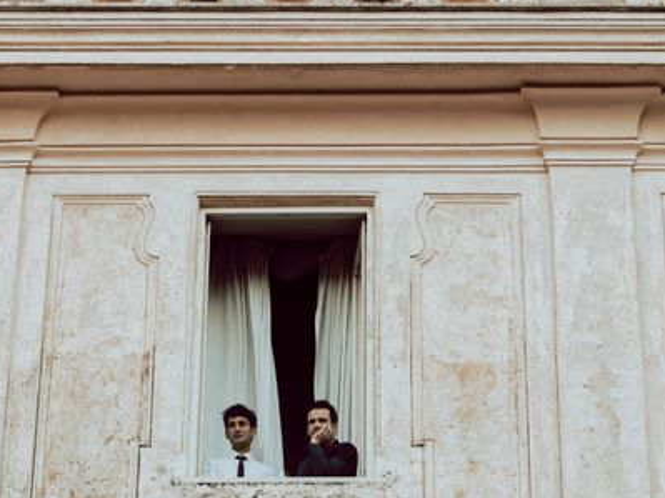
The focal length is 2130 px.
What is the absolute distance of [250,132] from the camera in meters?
13.8

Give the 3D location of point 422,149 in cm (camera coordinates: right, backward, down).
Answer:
(58, -1374, -64)

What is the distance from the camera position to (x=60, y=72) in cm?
1359

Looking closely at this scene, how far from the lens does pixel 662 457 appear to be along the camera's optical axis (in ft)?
41.8

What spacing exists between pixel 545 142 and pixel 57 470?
373 centimetres

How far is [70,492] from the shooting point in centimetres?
1267

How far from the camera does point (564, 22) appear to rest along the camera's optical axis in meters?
13.6

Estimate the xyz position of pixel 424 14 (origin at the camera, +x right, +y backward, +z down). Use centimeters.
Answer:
(59, -1367, -151)

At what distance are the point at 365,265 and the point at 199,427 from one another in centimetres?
149

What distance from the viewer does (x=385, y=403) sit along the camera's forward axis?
12956mm

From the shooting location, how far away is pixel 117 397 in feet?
42.6

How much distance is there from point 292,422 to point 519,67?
2.80m

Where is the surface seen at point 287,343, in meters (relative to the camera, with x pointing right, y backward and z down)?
(-0.30, -14.26, 0.64)

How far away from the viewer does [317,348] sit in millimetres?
13738

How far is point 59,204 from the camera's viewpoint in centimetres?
1360

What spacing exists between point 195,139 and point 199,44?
0.62 meters

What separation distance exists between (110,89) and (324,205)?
159 cm

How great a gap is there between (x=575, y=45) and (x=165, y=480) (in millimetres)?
3800
